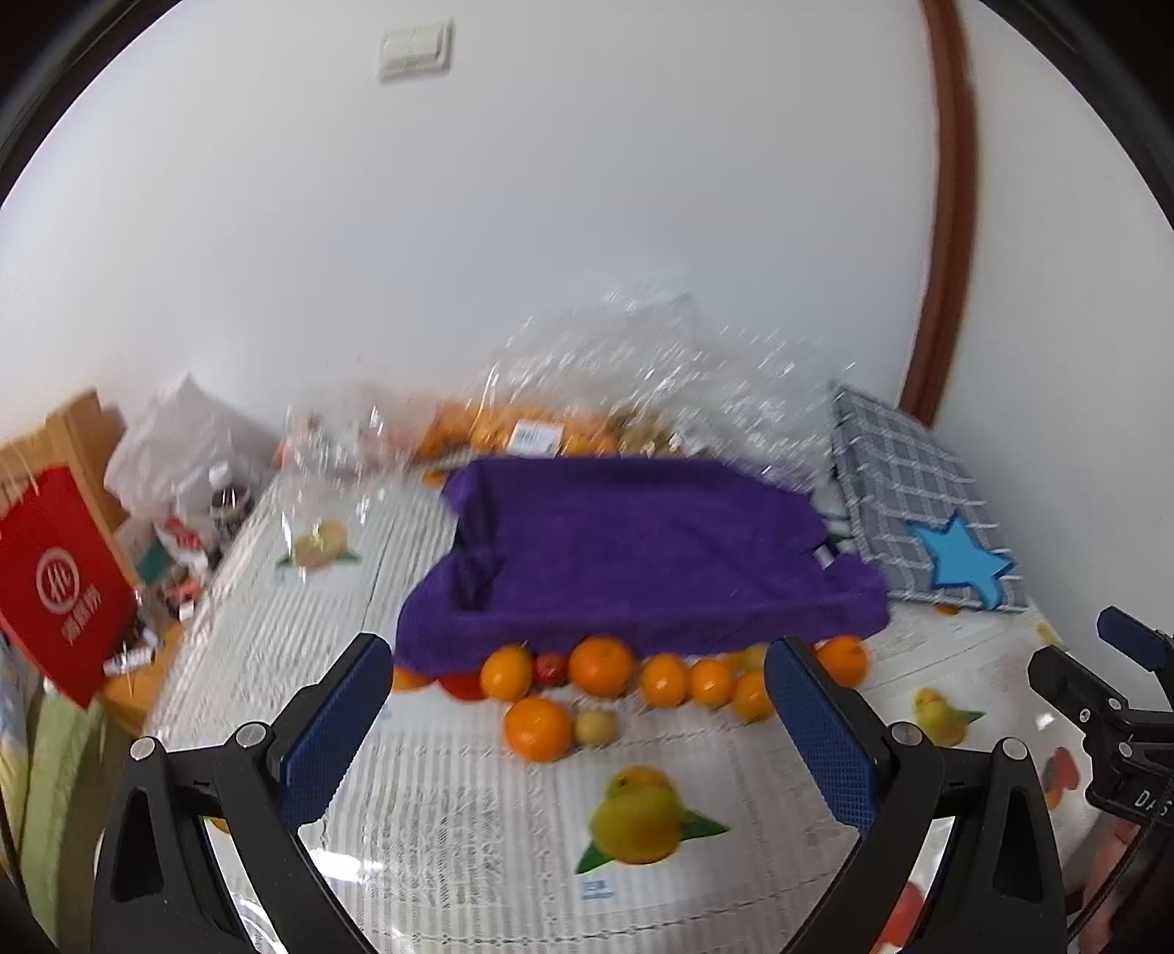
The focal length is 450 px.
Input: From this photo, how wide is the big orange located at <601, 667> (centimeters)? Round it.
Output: 4 cm
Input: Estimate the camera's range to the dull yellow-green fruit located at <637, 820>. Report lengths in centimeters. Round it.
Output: 21 cm
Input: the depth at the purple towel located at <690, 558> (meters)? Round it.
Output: 0.38 m
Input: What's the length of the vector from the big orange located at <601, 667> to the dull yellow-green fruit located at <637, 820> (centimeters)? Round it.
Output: 10 cm
